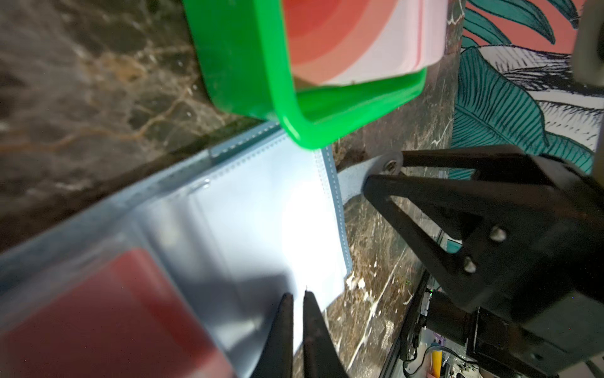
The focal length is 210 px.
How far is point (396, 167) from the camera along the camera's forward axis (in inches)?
5.17

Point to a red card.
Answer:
(97, 311)

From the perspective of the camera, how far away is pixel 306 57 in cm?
5.5

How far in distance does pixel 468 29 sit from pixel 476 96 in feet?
0.431

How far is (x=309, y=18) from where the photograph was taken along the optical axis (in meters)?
0.051

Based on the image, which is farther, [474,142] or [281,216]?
[474,142]

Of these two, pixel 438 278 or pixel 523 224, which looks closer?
pixel 523 224

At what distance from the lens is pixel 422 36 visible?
0.206 ft

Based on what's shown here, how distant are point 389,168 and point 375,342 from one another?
0.188 m

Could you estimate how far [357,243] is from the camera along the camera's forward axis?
157mm

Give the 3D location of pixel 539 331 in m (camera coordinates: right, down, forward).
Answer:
(0.100, 0.057, 0.087)

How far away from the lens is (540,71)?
0.397 metres

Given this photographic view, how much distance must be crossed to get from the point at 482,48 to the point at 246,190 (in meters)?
0.605

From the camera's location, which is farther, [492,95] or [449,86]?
[492,95]

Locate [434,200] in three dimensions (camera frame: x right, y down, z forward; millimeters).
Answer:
(65, 8, 100)

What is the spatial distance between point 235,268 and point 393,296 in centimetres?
24.0

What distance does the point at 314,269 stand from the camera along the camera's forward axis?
10.7cm

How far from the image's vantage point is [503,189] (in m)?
0.083
